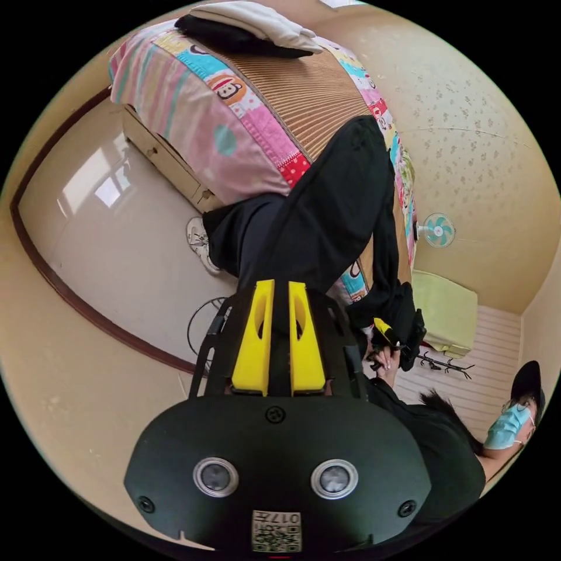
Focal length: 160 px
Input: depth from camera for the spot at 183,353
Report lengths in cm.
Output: Around 77.4 cm.
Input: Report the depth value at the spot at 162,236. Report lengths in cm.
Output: 63.3 cm, roughly.
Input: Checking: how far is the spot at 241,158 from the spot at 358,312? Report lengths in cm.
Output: Just about 64.1 cm.
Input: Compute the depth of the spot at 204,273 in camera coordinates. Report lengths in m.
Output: Estimated at 0.815 m.
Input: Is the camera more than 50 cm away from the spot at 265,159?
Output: Nope
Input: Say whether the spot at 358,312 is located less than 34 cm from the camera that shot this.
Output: Nope
